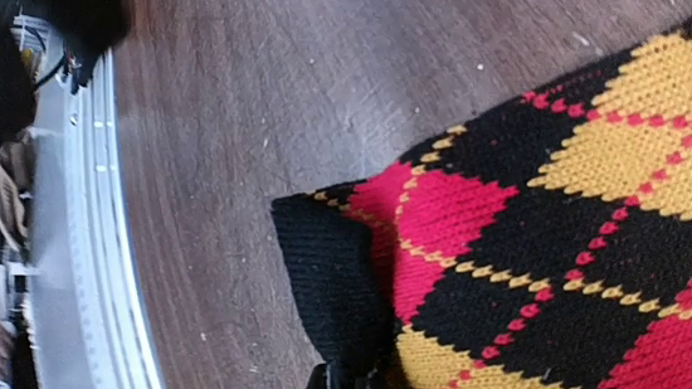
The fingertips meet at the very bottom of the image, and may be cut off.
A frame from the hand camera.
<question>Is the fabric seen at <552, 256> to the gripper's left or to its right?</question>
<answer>In the photo, the fabric seen at <552, 256> is found to the right of the gripper.</answer>
